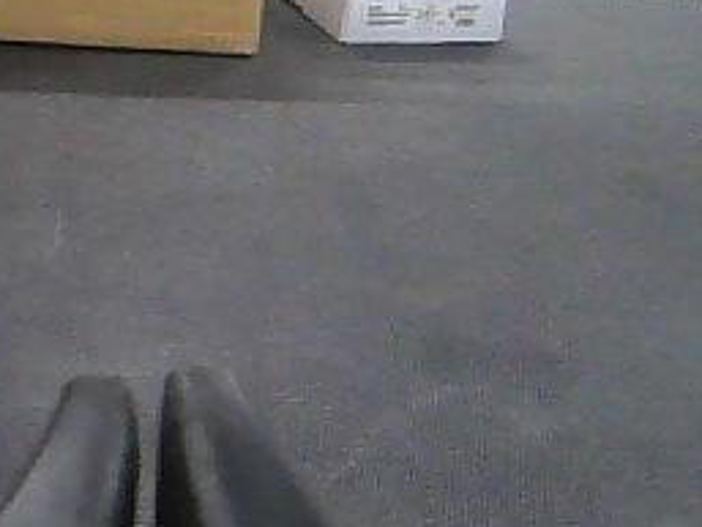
> How far does the spot at column 277, row 107 lie from the point of view of this shot, in millimetres? Answer in JSON.
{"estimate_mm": 899}
> which one is more distant the spot at column 692, row 520 or the spot at column 170, row 189
Answer in JSON.
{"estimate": "spot at column 170, row 189"}
> Tell me the distance from the viewpoint to the spot at column 547, row 75. Give it in millimetres. Answer in JSON.
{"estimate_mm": 1046}
> Let me know whether the spot at column 170, row 462 is farther from the camera than 230 mm. Answer in JSON.
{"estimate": false}
